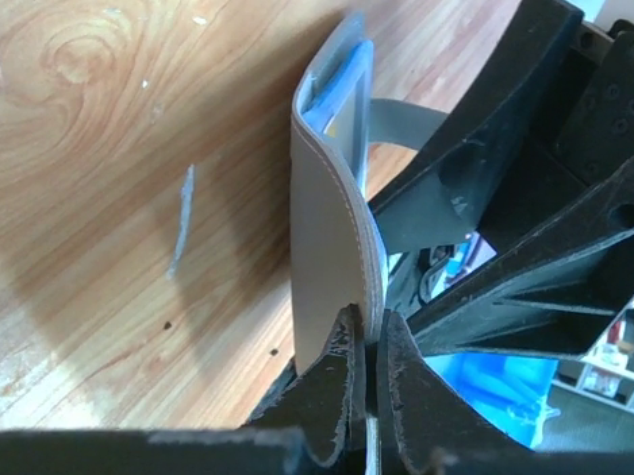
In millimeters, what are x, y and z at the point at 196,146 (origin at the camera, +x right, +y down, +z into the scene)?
(-34, -26, 172)

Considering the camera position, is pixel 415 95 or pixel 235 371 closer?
pixel 235 371

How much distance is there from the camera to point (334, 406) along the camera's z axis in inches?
3.33

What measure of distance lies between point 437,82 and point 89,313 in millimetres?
256

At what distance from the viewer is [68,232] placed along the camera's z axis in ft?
0.464

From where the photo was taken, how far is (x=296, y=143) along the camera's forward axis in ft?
0.572

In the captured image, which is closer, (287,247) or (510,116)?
(510,116)

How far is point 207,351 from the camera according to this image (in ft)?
0.681

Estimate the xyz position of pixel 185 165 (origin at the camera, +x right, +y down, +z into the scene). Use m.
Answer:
(-0.037, -0.020, 0.171)

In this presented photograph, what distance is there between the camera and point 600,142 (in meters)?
0.196

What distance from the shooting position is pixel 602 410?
4.436 m

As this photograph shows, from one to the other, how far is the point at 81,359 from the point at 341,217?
7.7 centimetres

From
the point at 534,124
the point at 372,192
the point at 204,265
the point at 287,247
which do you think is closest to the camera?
the point at 204,265

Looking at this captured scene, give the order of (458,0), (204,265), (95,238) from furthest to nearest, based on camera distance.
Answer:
(458,0) > (204,265) > (95,238)

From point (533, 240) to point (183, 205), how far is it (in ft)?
0.345

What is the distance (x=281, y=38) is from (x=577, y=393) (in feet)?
16.633

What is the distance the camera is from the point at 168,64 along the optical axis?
154mm

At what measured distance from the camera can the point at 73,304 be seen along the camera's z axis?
0.149 metres

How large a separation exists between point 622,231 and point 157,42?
0.138 meters

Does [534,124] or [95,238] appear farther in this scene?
[534,124]

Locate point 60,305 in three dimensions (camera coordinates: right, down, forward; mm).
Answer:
(-61, 16, 146)

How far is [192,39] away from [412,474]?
0.142 meters

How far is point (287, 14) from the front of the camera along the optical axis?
7.59 inches
